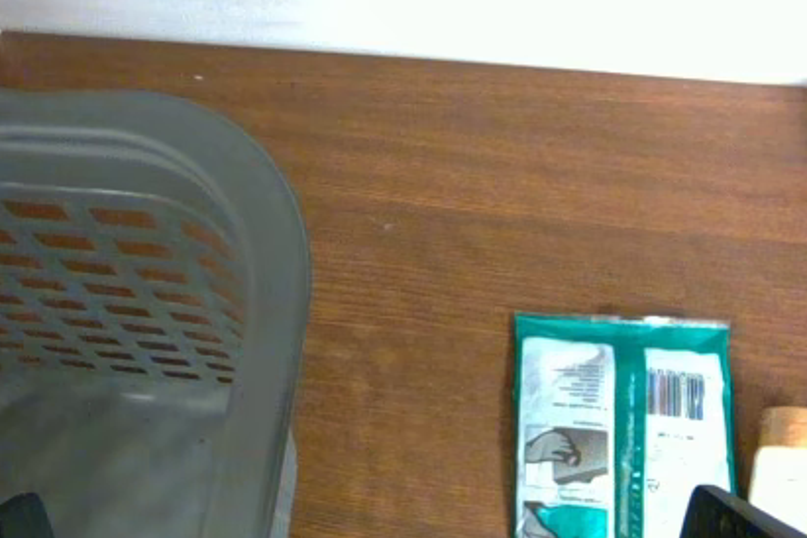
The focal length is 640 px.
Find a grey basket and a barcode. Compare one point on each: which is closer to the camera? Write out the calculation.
Grey basket: pixel (26, 252), depth ~ 27.2 cm
Barcode: pixel (676, 387), depth ~ 41.7 cm
Compare the depths: 27.2 < 41.7
Closer: grey basket
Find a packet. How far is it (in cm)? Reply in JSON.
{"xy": [625, 379], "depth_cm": 42.3}
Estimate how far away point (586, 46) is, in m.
0.525
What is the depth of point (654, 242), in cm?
48.3
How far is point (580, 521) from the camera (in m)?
0.394
